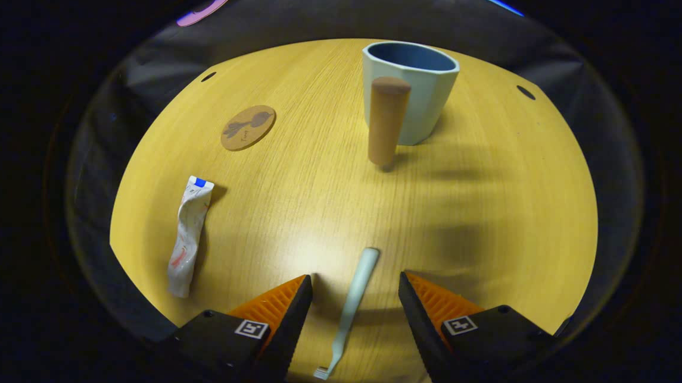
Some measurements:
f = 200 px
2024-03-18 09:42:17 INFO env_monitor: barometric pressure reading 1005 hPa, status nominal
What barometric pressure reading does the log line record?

1005 hPa

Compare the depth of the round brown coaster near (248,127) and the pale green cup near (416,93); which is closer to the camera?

the pale green cup

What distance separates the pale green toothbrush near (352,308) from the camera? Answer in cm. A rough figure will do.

13cm

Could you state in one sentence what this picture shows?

The picture shows a gripper positioned over a pale green toothbrush on a wooden table, with a pale cup, a round brown disc and a crumpled white tube or packet nearby.

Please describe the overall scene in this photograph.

The photograph looks down on a light wooden tabletop with a dark surround, with two black and orange gripper fingers at the lower edge. A pale green toothbrush lies between the fingers, and a crumpled white tube or packet with a blue end lies to the left. Farther back are a round brown disc with a darker design and a pale faceted cup with a brown handle-like piece in front of it.

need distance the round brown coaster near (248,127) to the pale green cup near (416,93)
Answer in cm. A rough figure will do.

20cm

